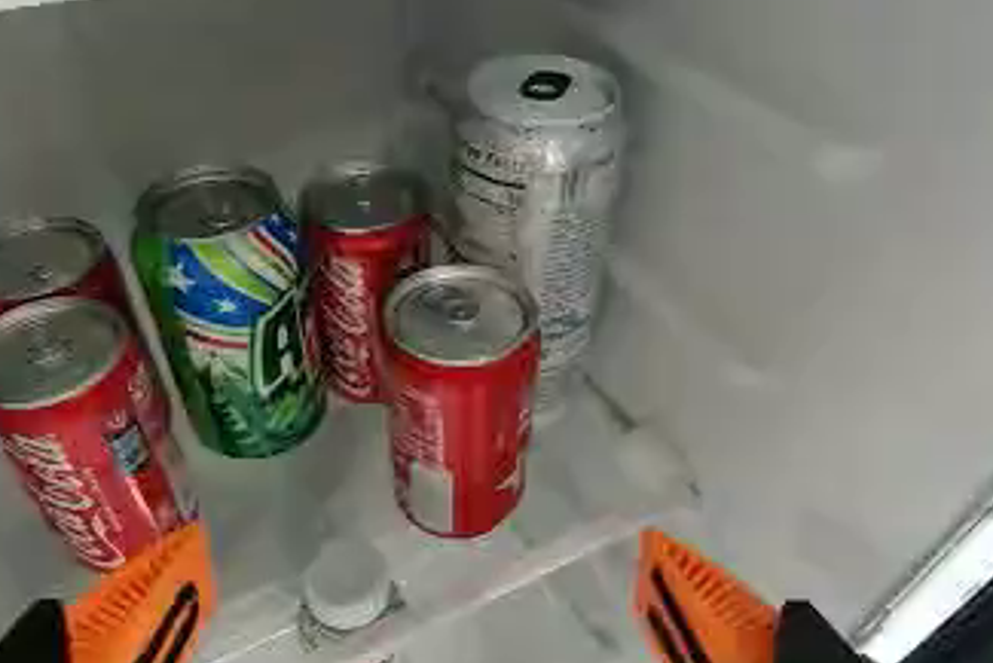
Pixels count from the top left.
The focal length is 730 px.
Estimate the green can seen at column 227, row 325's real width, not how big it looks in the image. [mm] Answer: 56 mm.
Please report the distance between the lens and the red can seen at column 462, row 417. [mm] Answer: 255 mm.
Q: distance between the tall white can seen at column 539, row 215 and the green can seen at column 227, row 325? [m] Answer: 0.122 m.
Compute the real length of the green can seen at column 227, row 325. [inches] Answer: 4.7 in.
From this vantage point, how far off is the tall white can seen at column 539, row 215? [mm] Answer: 262 mm.
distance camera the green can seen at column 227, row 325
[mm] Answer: 273 mm.
